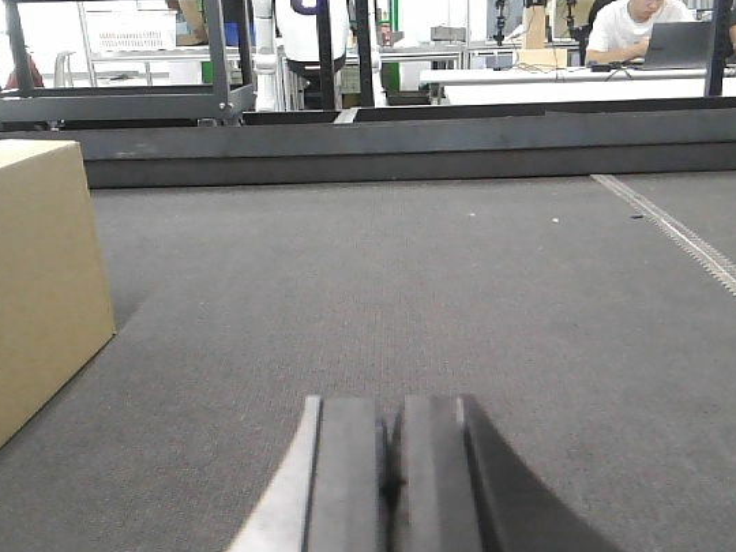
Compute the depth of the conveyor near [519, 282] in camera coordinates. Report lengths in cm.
60.8

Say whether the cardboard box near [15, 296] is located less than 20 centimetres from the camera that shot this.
No

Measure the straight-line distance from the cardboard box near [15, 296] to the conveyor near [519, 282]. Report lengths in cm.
40.1

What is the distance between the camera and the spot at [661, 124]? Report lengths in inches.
36.9

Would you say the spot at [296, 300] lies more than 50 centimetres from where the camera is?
Yes

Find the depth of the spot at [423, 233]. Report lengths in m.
0.748

